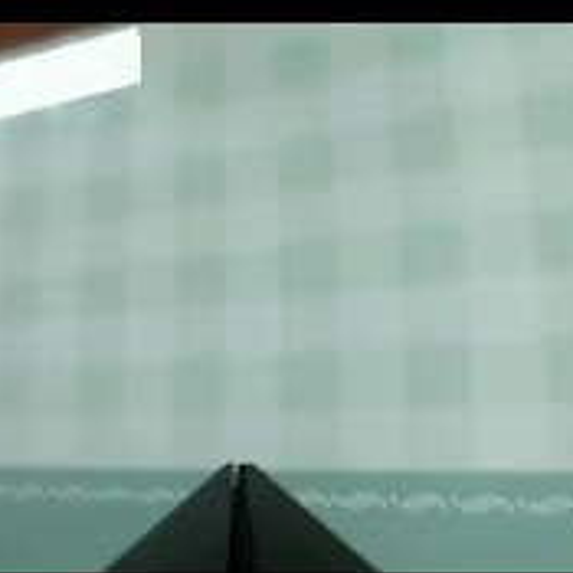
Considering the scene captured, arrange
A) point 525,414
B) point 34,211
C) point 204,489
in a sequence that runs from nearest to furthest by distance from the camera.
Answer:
point 204,489 < point 525,414 < point 34,211

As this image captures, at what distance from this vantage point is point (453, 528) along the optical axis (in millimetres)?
440

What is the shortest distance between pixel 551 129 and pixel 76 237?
0.35 meters

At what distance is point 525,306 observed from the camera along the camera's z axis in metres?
0.46

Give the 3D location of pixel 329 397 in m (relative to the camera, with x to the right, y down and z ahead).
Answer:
(0.028, 0.072, 0.487)

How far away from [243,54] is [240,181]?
10.4cm

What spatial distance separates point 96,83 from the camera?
0.62m

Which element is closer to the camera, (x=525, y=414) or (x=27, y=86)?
(x=525, y=414)

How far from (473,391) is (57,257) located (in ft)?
1.11

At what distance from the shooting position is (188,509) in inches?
6.16

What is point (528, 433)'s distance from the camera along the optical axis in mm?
441

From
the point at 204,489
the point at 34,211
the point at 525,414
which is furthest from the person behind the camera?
the point at 34,211

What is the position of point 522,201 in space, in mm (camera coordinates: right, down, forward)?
(144, -52, 480)

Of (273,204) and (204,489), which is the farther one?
(273,204)

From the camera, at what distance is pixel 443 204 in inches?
19.38

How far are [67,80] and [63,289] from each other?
18.0 cm

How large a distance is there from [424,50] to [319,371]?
0.758 ft

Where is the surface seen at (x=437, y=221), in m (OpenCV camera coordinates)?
(0.096, -0.041, 0.492)

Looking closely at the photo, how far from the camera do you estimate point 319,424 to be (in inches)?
19.04

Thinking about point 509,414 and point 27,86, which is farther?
point 27,86

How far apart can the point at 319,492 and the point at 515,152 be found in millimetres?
247

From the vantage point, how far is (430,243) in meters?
0.49

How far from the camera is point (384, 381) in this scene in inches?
18.81
